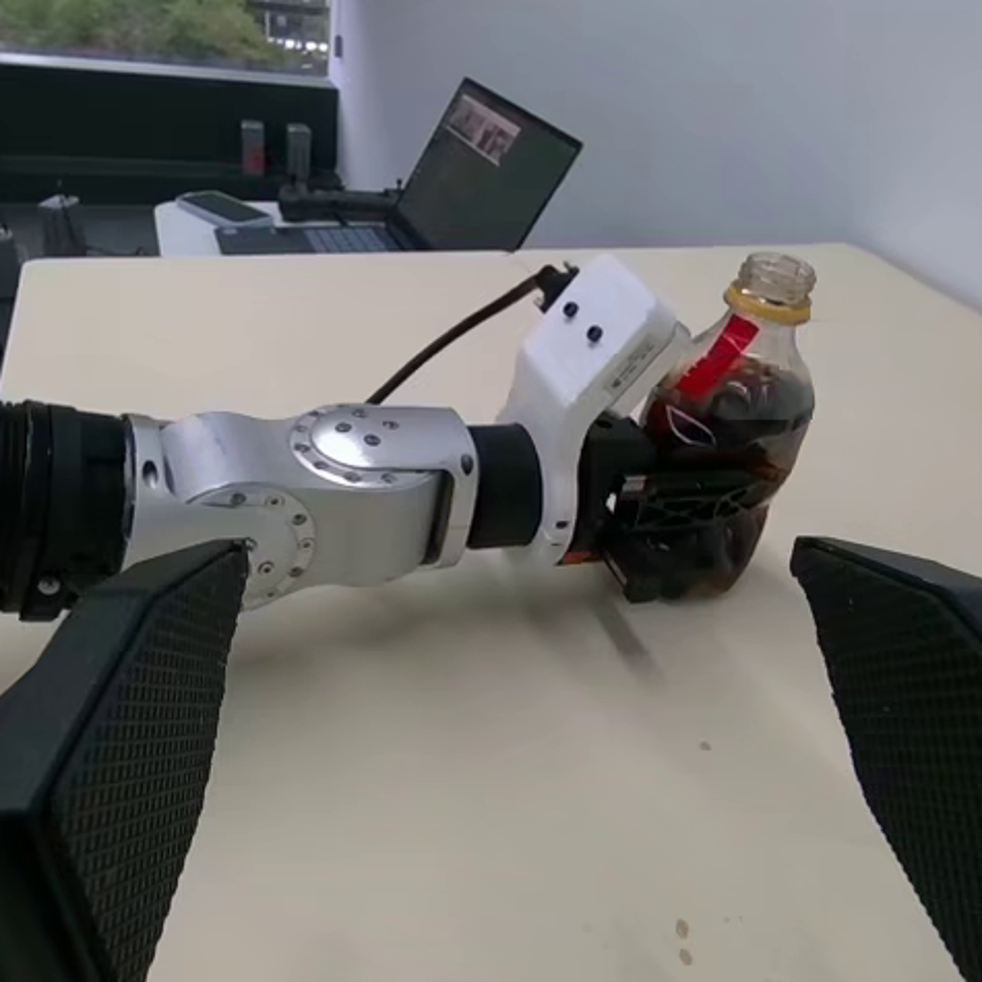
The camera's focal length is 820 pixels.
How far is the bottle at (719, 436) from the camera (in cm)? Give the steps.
Actual span ~ 13.8 cm
Endpoints: (665, 591), (784, 254)
Span in the image = sqrt((784 - 665)**2 + (591 - 254)**2) = 357 px
Depth = focal length * actual span / span in the image = 820 * 13.8 / 357 = 31.7 cm
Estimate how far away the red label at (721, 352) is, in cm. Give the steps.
Actual span ~ 3.6 cm
Endpoints: (685, 398), (748, 321)
Span in the image = sqrt((748 - 685)**2 + (398 - 321)**2) = 99 px
Depth = focal length * actual span / span in the image = 820 * 3.6 / 99 = 29.8 cm
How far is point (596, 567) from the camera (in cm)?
37.7
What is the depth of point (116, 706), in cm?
6.6
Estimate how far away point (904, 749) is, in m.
0.08
